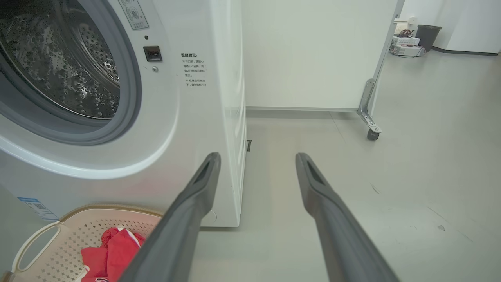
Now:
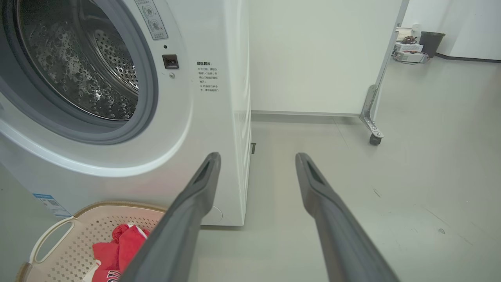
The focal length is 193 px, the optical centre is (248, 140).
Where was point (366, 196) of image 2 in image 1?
[364, 193]
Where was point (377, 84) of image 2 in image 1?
[375, 78]
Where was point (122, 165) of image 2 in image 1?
[108, 166]
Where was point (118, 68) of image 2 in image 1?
[105, 63]
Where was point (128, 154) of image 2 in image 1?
[114, 155]
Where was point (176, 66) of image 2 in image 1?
[159, 59]
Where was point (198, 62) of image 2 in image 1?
[182, 54]
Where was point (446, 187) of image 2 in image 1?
[445, 182]
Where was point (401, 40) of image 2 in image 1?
[398, 34]
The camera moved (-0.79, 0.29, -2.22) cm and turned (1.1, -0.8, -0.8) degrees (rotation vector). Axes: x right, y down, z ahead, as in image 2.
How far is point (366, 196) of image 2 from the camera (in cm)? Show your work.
Same point in image 1: (364, 193)
Lens distortion: small
Corrected for the turn = (364, 193) rotated by (-1.1, 0.8, 0.8) degrees = (368, 199)
Shift in y = 199 - 196 = 3 px, too small to triangulate
Estimated depth: about 62.2 cm
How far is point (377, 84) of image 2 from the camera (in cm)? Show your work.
Same point in image 1: (375, 78)
Lens distortion: small
Corrected for the turn = (375, 78) rotated by (-1.1, 0.8, 0.8) degrees = (379, 83)
Shift in x = 379 - 377 = 2 px, too small to triangulate
Estimated depth: about 83.1 cm
